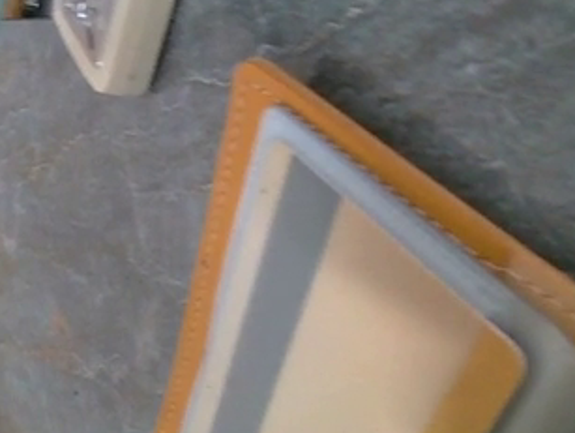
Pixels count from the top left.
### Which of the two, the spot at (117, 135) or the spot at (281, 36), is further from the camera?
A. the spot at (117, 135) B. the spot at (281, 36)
A. the spot at (117, 135)

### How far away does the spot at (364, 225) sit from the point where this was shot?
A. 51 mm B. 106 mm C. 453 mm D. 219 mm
B. 106 mm

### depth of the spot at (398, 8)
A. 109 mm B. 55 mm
A. 109 mm

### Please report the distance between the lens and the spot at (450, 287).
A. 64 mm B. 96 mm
B. 96 mm

